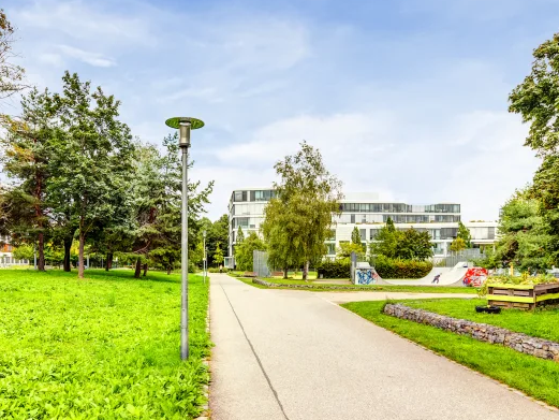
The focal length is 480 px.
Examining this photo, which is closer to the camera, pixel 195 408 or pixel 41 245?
pixel 195 408

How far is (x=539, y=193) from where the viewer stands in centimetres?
1832

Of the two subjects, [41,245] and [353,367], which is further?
[41,245]

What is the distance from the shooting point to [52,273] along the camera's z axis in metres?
29.7

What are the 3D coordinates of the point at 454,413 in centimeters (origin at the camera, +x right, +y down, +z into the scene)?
(211, 248, 627)

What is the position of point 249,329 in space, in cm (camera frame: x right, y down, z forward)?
(-85, 314, 1282)

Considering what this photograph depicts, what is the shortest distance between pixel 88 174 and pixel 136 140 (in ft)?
22.7

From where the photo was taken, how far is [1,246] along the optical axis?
1202 inches

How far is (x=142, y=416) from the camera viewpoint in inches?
203

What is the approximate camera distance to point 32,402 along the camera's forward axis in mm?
5491

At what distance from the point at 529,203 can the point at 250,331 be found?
2491 centimetres

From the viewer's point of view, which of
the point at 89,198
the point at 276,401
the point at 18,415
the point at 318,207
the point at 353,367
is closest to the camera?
the point at 18,415

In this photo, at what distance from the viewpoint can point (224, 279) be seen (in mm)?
44966

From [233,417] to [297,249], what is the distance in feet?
93.4

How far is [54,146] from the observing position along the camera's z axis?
26.7 metres

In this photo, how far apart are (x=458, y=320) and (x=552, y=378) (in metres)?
4.79

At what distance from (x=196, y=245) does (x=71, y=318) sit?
34.7 metres

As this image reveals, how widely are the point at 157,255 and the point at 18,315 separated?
18315mm

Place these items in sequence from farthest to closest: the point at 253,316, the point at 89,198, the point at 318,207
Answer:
the point at 318,207
the point at 89,198
the point at 253,316

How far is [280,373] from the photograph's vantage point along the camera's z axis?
7993mm

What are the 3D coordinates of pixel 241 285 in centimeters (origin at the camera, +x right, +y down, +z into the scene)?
(-289, 549, 3538)

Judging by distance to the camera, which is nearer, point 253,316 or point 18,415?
point 18,415

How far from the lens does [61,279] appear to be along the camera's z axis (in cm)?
2432
